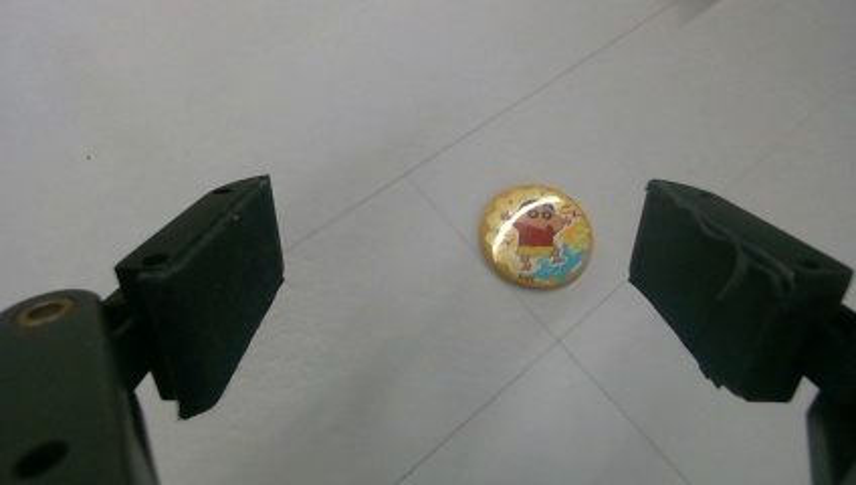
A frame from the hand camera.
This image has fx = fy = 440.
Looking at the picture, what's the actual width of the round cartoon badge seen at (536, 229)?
4.3 cm
